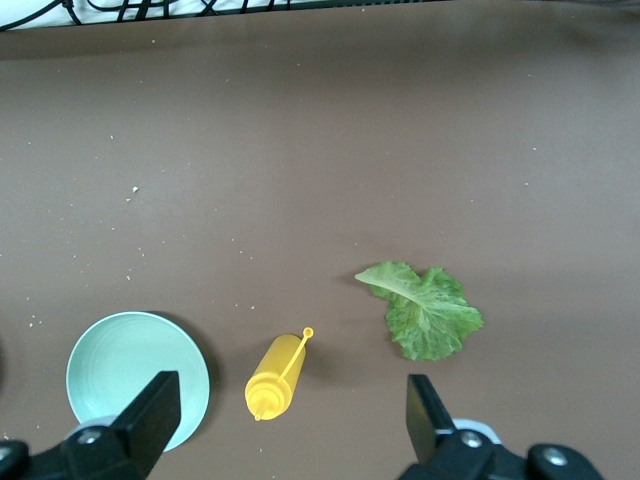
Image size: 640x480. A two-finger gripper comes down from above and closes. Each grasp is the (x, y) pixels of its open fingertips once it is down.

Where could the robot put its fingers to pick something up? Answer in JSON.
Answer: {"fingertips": [[233, 398], [300, 380]]}

